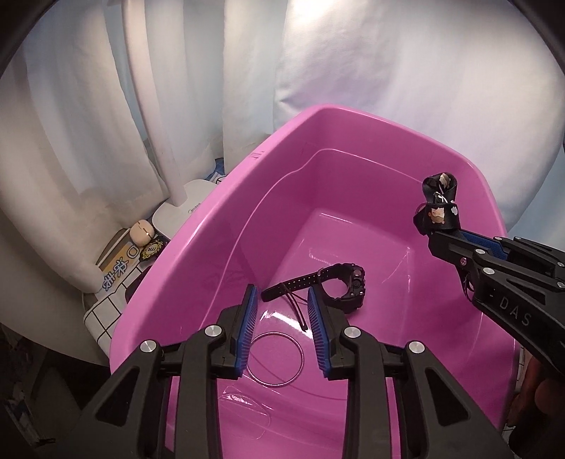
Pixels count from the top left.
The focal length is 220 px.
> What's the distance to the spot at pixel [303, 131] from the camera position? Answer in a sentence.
In camera coordinates, the spot at pixel [303, 131] has a depth of 218 mm.
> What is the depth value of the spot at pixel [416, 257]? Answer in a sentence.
Along the camera's viewing axis, the spot at pixel [416, 257] is 312 mm out.
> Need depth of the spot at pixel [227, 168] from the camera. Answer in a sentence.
The estimated depth of the spot at pixel [227, 168] from the camera is 416 mm.
